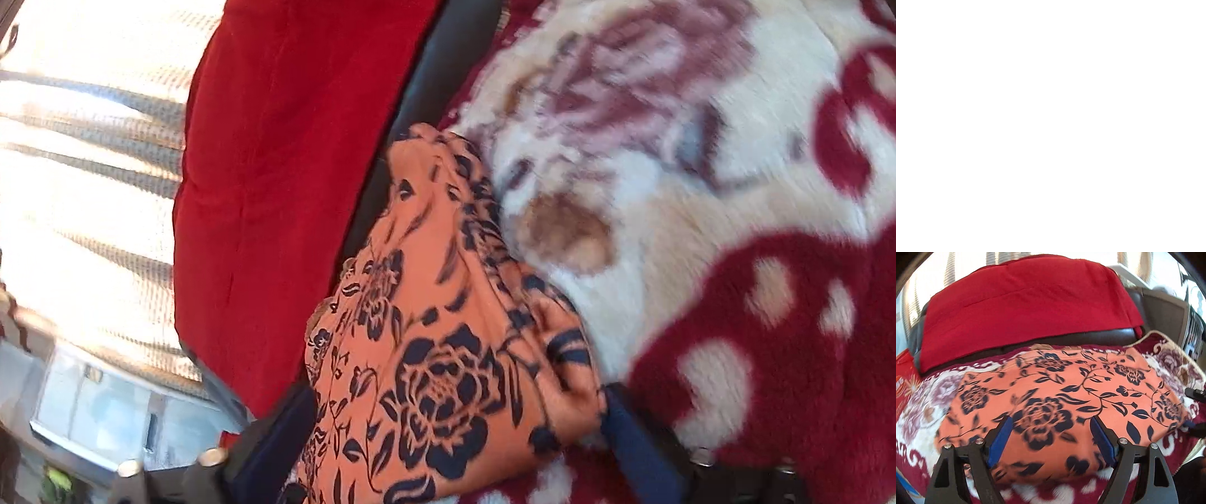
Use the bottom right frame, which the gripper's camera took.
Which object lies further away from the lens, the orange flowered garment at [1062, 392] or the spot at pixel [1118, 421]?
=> The orange flowered garment at [1062, 392]
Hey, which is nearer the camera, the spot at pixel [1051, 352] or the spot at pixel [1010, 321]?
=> The spot at pixel [1051, 352]
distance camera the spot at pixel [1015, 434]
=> 11.9 cm
